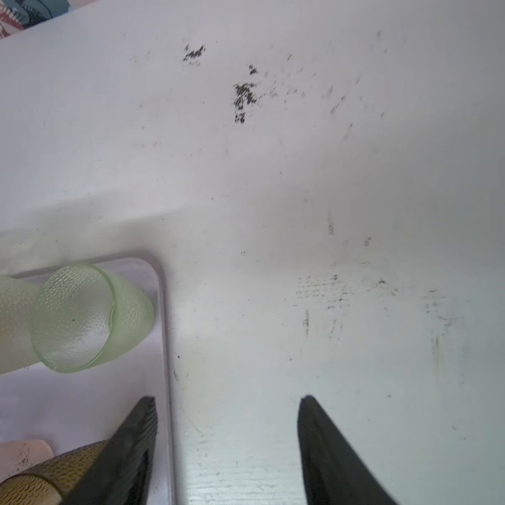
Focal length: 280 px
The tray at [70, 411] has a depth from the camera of 27.3 cm.
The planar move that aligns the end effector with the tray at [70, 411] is 14.9 cm left and 16.7 cm down.
